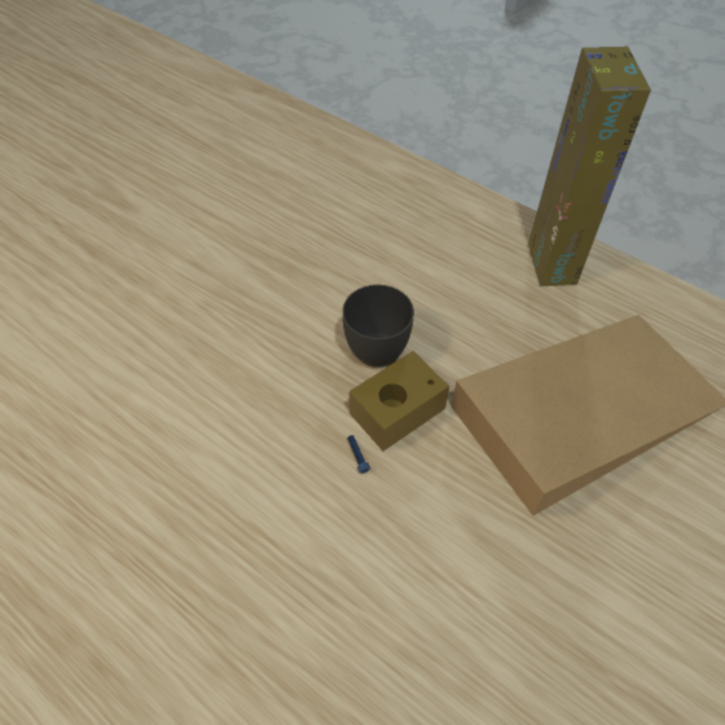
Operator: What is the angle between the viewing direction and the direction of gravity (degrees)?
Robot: 36°
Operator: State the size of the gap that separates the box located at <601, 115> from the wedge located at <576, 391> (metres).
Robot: 0.05 meters
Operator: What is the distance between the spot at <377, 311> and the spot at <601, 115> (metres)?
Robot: 0.22 meters
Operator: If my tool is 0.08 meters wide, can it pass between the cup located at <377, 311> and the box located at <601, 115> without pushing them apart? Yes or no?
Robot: yes
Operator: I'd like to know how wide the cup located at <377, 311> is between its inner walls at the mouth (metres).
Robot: 0.05 meters
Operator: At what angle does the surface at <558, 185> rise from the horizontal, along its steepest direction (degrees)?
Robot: 90°
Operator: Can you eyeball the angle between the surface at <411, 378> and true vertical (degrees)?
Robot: 90°
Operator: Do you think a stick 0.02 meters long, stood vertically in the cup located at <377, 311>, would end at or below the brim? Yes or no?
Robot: yes
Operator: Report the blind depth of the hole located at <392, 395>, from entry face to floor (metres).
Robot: 0.02 meters
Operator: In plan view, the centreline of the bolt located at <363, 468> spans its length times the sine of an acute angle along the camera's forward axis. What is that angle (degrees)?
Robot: 69°
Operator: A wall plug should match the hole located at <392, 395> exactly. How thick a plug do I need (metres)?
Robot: 0.02 meters
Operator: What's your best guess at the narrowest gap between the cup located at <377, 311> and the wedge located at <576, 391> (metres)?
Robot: 0.05 meters
